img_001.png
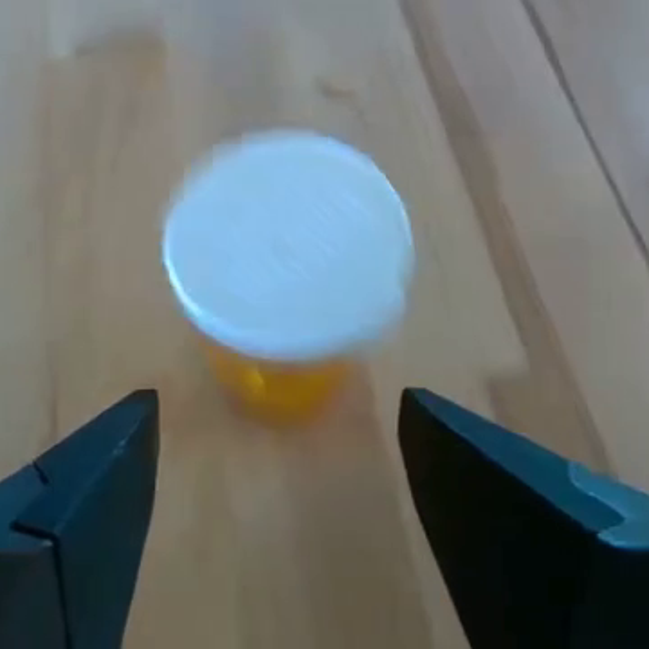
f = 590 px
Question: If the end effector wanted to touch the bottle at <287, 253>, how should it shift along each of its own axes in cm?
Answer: left 0.2 cm, up 3.2 cm, forward 0.4 cm

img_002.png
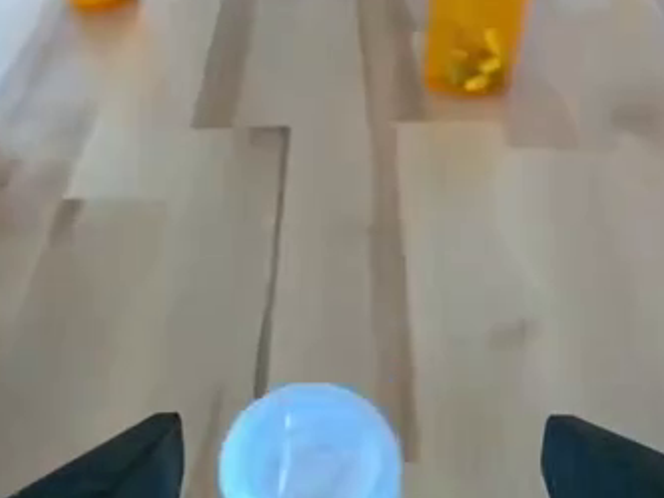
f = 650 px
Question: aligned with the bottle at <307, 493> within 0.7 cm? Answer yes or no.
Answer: no

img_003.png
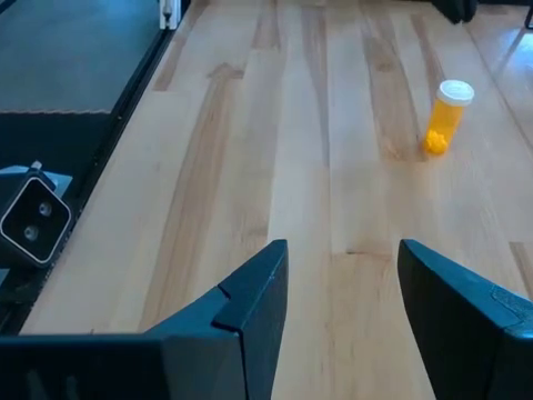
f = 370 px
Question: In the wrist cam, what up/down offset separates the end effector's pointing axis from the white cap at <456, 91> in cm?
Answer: up 3.7 cm

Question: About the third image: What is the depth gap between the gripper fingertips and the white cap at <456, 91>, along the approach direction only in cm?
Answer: 19.5 cm

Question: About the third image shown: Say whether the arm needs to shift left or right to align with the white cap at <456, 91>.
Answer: right

